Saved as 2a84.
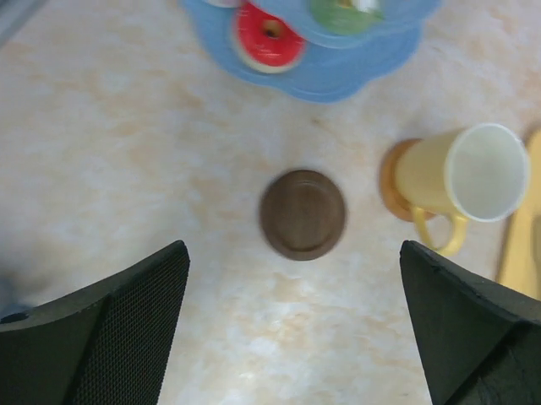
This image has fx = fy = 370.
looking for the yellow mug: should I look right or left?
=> Right.
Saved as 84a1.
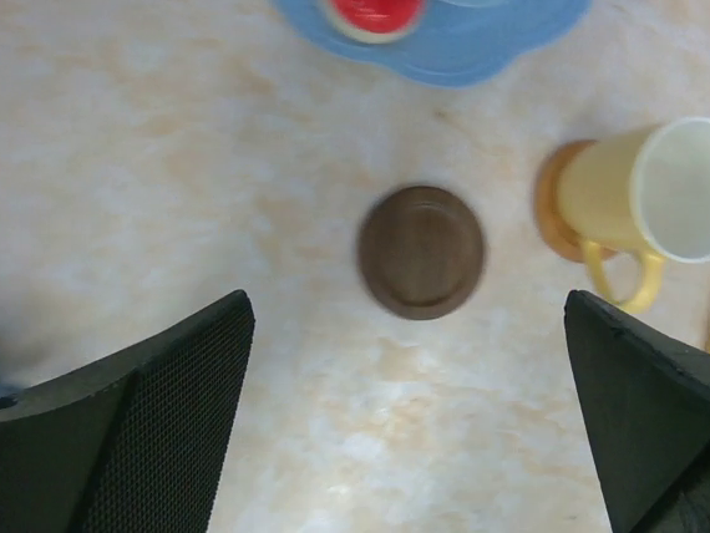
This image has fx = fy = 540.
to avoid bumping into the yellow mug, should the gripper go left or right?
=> Left.
